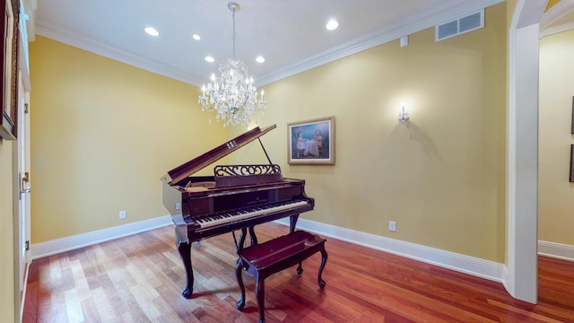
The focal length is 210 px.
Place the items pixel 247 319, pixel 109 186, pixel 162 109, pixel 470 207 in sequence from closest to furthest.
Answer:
pixel 247 319, pixel 470 207, pixel 109 186, pixel 162 109

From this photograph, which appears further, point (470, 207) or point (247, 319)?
point (470, 207)

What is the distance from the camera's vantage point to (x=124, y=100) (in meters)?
3.62

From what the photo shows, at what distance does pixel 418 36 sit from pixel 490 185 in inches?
79.8

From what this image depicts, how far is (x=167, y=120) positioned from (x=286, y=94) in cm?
246

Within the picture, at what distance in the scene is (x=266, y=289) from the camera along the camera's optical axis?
2.16m

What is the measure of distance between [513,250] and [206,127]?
524 centimetres

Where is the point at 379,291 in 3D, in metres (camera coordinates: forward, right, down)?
(2.12, 0.95, 1.33)

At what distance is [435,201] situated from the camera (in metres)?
2.64

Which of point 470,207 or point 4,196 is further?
point 470,207

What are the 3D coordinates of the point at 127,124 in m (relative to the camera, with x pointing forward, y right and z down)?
(3.66, -2.81, -0.66)

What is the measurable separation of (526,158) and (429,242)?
1365mm

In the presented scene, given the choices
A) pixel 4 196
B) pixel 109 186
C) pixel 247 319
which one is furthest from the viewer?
pixel 109 186

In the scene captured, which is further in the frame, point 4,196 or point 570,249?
point 570,249

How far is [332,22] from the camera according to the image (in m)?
2.76

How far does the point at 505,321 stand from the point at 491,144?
1.70 metres

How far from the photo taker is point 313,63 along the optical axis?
12.2ft

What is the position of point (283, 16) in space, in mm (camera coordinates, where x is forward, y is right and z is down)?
(2645, -40, -1848)

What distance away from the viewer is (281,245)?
6.75 feet

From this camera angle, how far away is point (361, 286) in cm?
220

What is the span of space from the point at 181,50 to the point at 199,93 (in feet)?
4.12

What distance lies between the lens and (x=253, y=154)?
4719mm

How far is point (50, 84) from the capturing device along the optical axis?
2926 millimetres
